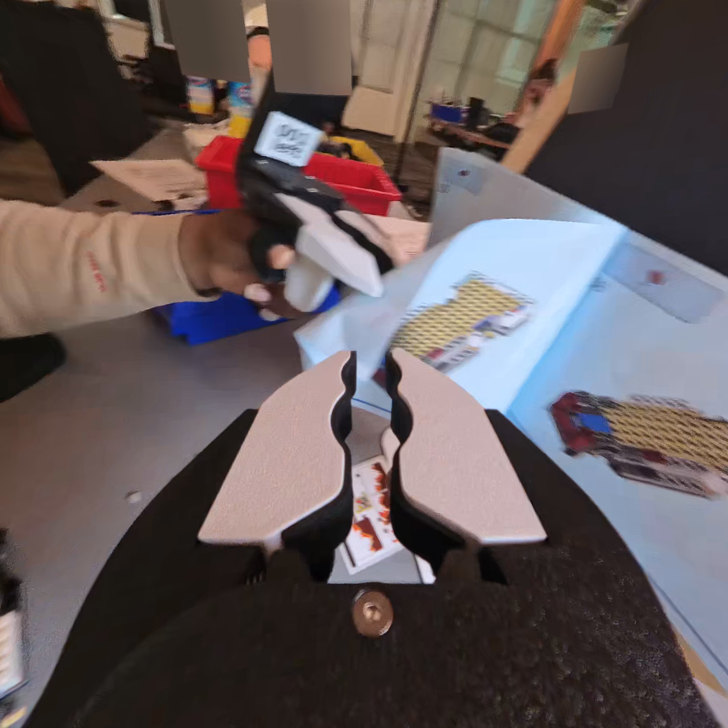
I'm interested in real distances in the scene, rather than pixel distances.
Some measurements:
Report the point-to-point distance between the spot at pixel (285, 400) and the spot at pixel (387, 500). 28.1 centimeters
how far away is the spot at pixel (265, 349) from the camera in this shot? 49.0 centimeters
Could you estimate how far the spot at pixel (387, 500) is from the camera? 34.4 centimeters
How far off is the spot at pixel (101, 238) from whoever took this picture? 30.1 centimeters
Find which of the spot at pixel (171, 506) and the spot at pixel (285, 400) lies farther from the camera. the spot at pixel (285, 400)
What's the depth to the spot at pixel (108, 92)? 103.7 centimeters
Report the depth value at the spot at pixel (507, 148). 276.2 centimeters
